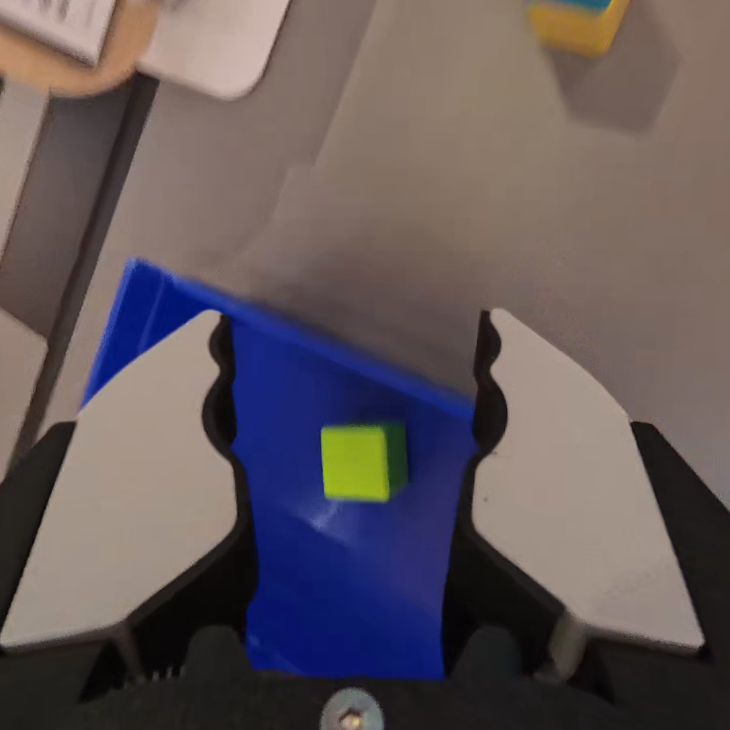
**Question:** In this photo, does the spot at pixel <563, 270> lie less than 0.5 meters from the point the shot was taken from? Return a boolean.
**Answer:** true

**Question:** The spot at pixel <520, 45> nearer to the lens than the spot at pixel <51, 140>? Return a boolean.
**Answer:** true

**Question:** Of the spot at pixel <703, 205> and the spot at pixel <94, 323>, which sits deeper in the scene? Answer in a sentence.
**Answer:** The spot at pixel <94, 323> is deeper.

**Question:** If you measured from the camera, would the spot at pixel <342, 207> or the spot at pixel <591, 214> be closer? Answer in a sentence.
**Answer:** The spot at pixel <591, 214> is closer to the camera.

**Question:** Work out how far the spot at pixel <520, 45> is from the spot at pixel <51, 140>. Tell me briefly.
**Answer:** About 0.399 meters apart.

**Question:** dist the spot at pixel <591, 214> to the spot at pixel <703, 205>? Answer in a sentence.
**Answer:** It comes to 0.054 meters.

